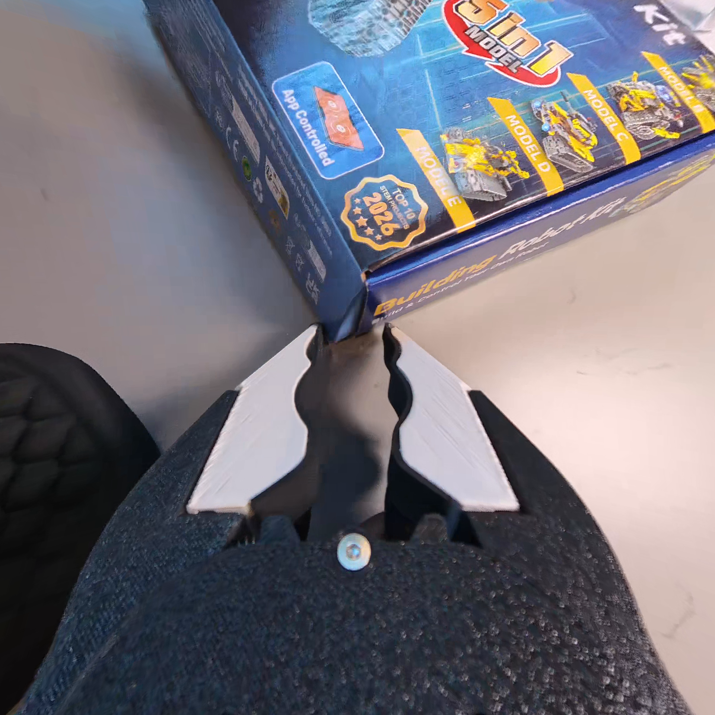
more remote of the box at <387, 154> and point <62, 113>: point <62, 113>
3D dist the pale tabletop at <580, 425> to point <439, 503> (inches): 5.2
the pale tabletop at <580, 425> z distance from camera (inches): 6.1
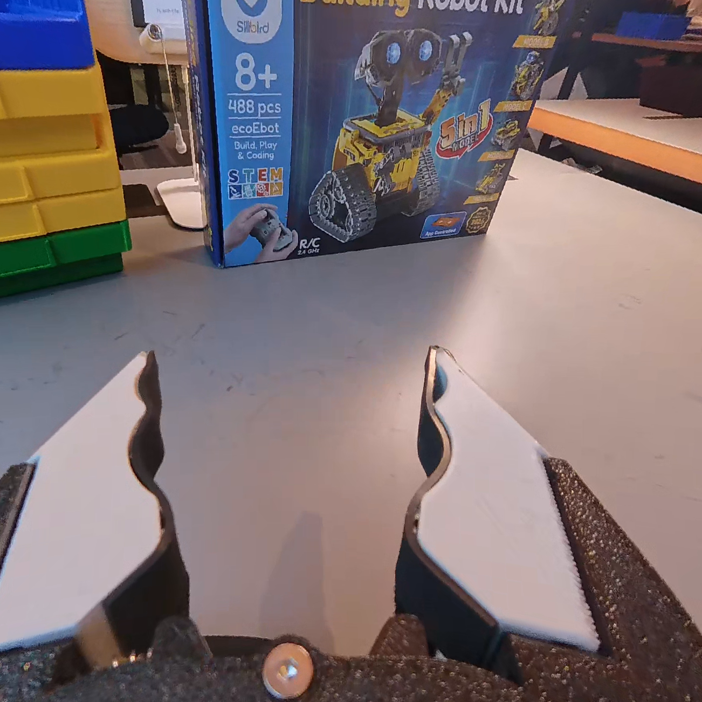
more remote of point <516, 624> and point <228, 126>: point <228, 126>
3D dist the grey table at <568, 326> to the blue toy kit box at <371, 102> (inches): 9.8
the grey table at <568, 326> z distance from camera (inches): 15.8
